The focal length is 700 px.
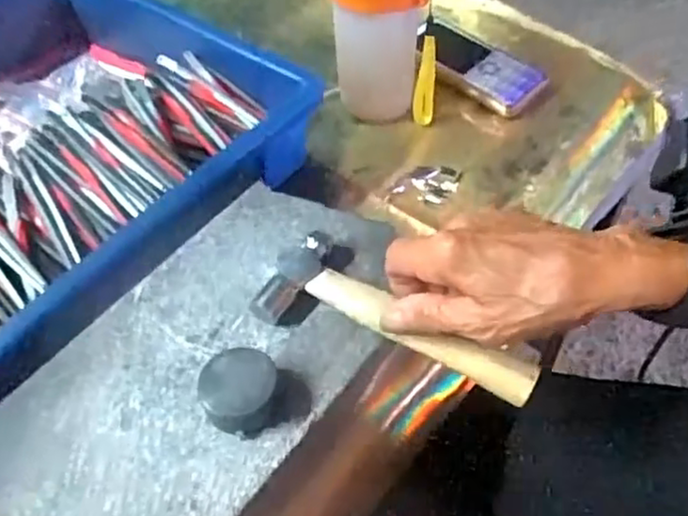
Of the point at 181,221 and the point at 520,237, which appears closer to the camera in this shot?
the point at 520,237

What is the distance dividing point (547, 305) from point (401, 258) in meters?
0.077

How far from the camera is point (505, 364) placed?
344mm

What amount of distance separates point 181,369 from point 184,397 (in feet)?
0.051

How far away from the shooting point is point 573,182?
527 mm

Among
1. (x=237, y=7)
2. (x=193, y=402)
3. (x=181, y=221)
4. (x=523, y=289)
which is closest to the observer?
(x=523, y=289)

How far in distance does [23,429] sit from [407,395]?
0.730 ft

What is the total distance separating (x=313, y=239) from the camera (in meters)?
0.392

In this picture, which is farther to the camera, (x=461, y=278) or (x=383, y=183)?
(x=383, y=183)

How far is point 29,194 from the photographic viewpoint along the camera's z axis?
438 millimetres

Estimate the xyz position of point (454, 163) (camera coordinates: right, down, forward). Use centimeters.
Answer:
(8.6, -7.3, 53.4)

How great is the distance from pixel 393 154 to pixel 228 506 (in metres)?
0.307

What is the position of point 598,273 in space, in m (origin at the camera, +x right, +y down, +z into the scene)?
(0.111, 0.007, 0.297)

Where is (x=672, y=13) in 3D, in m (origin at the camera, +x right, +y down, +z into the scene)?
(0.813, -0.606, 1.680)

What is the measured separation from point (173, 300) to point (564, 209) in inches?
11.73

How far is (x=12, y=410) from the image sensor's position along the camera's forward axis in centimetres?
35.7

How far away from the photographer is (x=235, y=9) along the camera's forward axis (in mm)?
670

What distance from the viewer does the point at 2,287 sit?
0.404 metres

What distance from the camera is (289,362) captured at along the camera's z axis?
368 millimetres

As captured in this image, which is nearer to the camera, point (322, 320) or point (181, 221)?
point (322, 320)

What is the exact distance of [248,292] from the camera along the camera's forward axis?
0.395 meters

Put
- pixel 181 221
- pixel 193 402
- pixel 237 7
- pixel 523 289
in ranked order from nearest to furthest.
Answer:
pixel 523 289 < pixel 193 402 < pixel 181 221 < pixel 237 7

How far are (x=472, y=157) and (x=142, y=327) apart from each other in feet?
0.934
